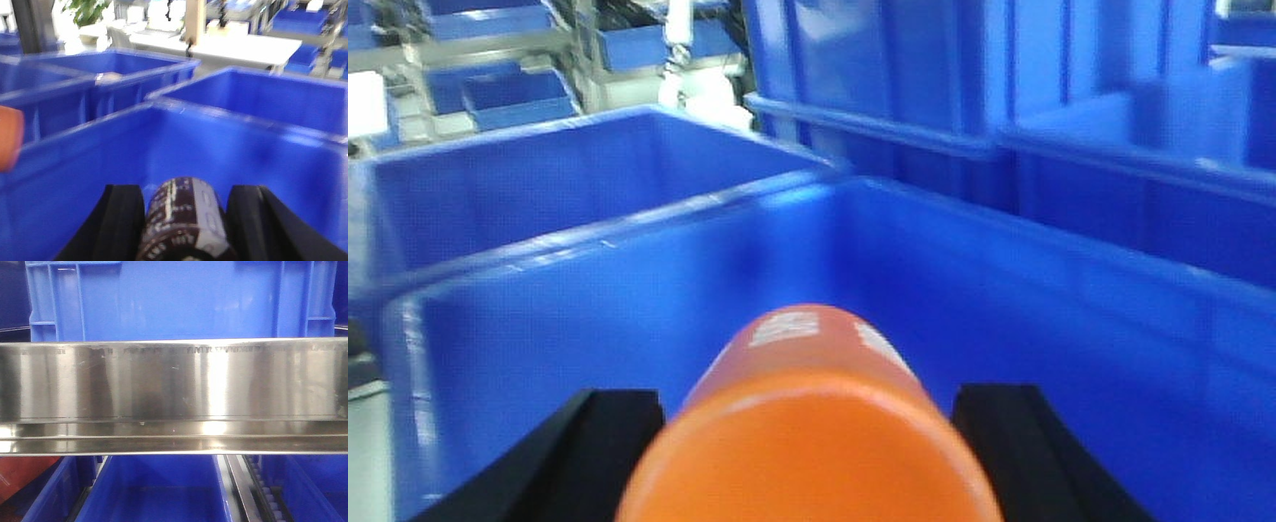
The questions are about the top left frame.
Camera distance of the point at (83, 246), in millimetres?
about 84 millimetres
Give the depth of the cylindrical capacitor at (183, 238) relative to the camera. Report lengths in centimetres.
about 9.1 centimetres
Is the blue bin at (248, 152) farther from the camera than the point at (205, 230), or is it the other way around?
the blue bin at (248, 152)
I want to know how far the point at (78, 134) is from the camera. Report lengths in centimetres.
about 38.4 centimetres
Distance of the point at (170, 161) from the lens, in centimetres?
about 53.5 centimetres
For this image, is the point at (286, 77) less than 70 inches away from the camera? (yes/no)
yes
